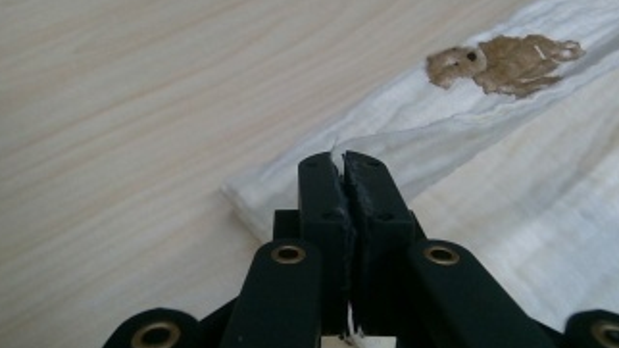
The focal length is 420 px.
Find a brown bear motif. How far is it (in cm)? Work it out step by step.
Pixel: (510, 64)
Endpoints: (427, 72), (558, 64)
Span in pixels = √((558 - 427)² + (72 - 64)²) = 131 px
Actual span ≈ 7.2 cm
Distance from the camera = focal length · actual span / span in pixels = 420 · 7.2 / 131 = 23.1 cm
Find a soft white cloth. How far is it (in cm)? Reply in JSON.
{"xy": [608, 222], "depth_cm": 17.5}
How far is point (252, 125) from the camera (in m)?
0.203
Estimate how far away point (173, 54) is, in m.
0.230
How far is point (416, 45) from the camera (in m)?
0.234
